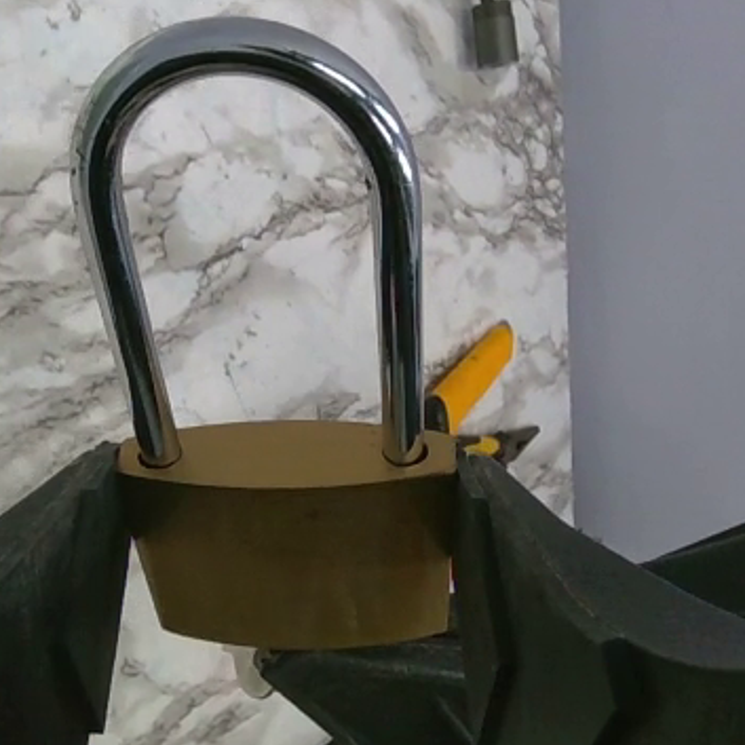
Question: Is the shackle most distant from the right or left edge of the photo?
Answer: right

Question: Scanning the photo bottom row first and moving up, which gets encountered later, the shackle or the padlock?
Answer: the shackle

Question: If the gripper is at the image centre, which way, left or right, must it move in the image to reach the shackle?
Answer: left

